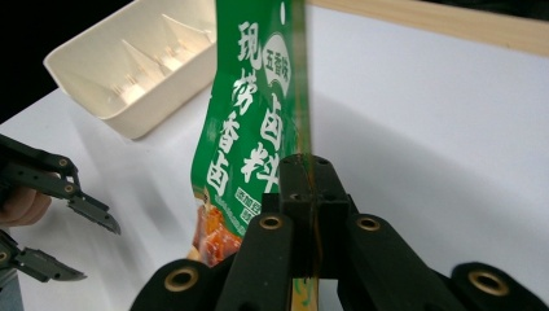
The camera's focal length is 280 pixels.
### I want to know how far pixel (466, 246) is from the camera. (in centimetres) Return JSON.
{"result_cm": 19}

### From where this photo was taken, how far away is pixel (206, 60) (centimetres)? Return JSON.
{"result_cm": 36}

### distance from camera to pixel (422, 40) (centimetres)? Return JSON.
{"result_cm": 33}

### Distance of pixel (422, 40) relative to pixel (40, 143) (centimetres)? Return JSON.
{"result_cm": 54}

### How far does the camera sit from pixel (112, 255) (centimetres)? Return JSON.
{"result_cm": 27}

### Relative to the camera, is pixel (377, 166) nearer than pixel (40, 143)? Return JSON.
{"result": true}

### Estimate the distance between the camera and pixel (14, 121). (in centimetres) Return JSON.
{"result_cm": 48}

### distance from pixel (466, 246) to pixel (206, 60) (centimetres)? Return JSON.
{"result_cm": 33}

